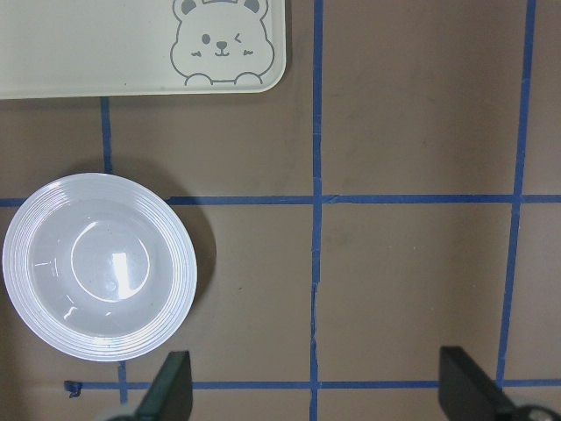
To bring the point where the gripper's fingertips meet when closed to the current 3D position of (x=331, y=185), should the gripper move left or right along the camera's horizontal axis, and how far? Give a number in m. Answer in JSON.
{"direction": "right", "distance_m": 0.043}

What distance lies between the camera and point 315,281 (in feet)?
1.630

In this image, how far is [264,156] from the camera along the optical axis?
0.472m

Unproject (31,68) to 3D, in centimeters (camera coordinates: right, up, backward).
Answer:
(-28.6, 15.7, -45.4)

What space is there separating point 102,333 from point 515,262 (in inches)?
19.97

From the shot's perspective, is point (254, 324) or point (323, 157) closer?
point (323, 157)

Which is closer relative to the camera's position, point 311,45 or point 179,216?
point 311,45

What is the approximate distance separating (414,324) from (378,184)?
183 millimetres

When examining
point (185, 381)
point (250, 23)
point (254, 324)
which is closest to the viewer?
point (185, 381)

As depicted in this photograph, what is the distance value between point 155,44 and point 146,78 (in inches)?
1.52

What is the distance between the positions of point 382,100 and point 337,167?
9.0 centimetres

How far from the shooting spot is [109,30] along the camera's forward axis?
447 mm

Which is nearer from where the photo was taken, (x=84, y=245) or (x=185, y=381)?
(x=185, y=381)

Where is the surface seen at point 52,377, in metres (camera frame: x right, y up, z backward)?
(-0.300, -0.219, -0.518)

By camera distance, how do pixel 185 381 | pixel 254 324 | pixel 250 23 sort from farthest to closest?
pixel 254 324 → pixel 250 23 → pixel 185 381

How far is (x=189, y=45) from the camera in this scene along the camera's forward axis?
1.474ft

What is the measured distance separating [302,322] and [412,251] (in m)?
0.161

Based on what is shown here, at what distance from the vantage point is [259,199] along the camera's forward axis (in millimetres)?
481

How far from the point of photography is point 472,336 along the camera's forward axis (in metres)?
0.508

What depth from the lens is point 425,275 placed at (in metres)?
0.496

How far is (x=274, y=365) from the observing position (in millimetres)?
514

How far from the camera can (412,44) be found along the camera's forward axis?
45.2 cm

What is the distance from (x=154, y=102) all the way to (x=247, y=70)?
4.41 inches

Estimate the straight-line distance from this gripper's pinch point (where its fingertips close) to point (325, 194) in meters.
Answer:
0.331

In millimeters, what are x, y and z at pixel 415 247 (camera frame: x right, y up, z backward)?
(156, -48, -490)

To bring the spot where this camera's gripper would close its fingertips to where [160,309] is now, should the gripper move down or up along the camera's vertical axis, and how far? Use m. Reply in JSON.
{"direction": "down", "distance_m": 0.061}

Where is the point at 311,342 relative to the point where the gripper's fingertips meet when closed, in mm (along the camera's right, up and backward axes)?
(22, -109, -350)
